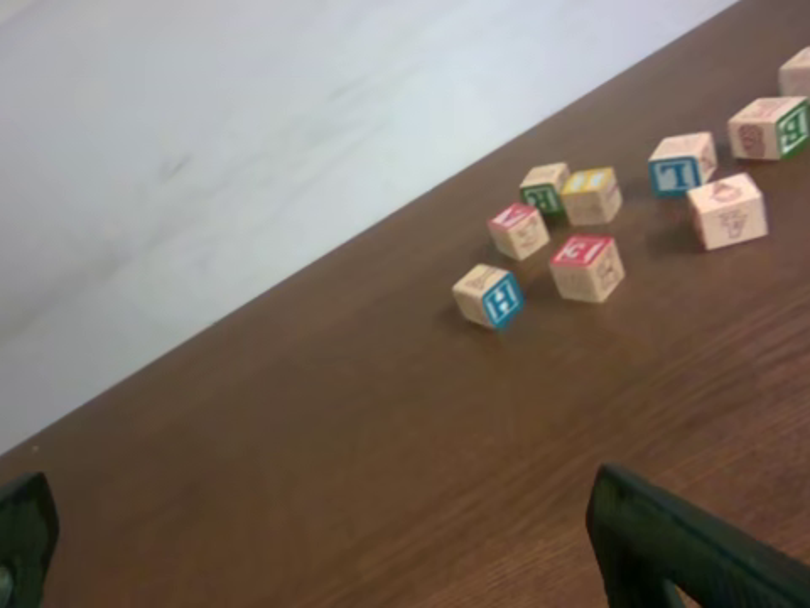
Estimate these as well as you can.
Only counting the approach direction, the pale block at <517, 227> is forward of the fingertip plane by 32.5 cm.
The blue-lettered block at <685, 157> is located 39.3 cm from the end effector's fingertips.
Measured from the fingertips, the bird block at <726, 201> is 33.3 cm away.
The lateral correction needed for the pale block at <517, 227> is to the right.
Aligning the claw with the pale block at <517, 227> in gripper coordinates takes 14.4 cm to the right and 5.6 cm down.
